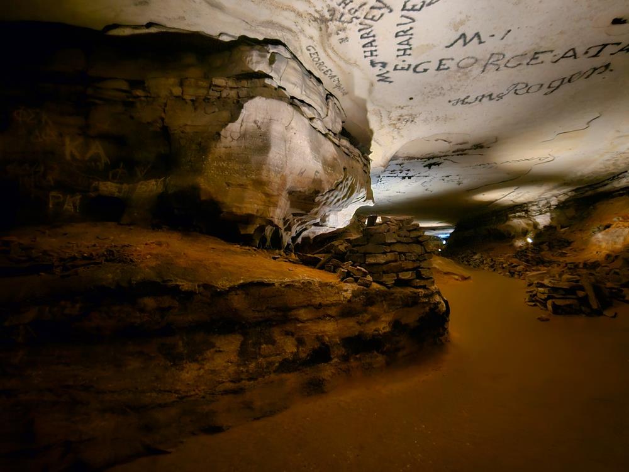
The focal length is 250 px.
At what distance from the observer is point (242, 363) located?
2.35 meters

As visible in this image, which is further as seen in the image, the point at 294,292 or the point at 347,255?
the point at 347,255

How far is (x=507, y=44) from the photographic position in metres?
3.37

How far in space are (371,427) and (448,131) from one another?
18.6 ft

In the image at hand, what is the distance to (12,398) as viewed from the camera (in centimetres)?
172

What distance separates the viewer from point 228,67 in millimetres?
3684

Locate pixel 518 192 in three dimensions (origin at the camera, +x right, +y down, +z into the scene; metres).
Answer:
(7.83, -1.65, 9.41)

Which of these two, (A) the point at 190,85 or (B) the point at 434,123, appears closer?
(A) the point at 190,85

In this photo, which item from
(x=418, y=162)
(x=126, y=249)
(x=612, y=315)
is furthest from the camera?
(x=418, y=162)

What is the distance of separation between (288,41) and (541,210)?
12.3 metres

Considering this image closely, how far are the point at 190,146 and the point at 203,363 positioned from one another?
9.50 feet

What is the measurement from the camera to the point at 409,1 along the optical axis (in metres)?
2.82

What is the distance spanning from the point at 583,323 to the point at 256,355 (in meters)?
5.87

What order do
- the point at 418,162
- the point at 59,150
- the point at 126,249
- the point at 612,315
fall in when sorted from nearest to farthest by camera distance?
the point at 126,249 → the point at 59,150 → the point at 612,315 → the point at 418,162

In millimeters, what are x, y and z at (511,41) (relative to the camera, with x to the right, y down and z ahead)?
(2679, -2637, 3334)

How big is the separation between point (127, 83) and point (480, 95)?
5752 millimetres

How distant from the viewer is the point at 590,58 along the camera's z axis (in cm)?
360

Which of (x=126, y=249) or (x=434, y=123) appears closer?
(x=126, y=249)

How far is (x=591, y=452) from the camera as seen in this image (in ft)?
6.28

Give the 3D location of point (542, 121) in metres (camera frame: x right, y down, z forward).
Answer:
(4.70, -2.37, 5.06)

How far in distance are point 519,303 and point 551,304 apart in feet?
2.90

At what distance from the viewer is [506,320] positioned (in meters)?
5.22

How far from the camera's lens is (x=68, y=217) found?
3.29m
